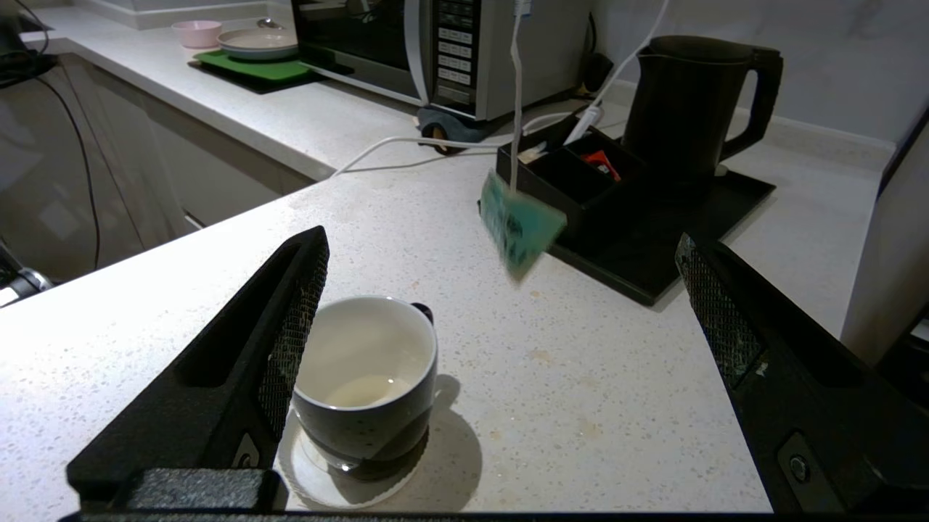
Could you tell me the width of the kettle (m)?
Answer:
around 0.179 meters
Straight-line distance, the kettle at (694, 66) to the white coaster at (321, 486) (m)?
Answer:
around 0.558 meters
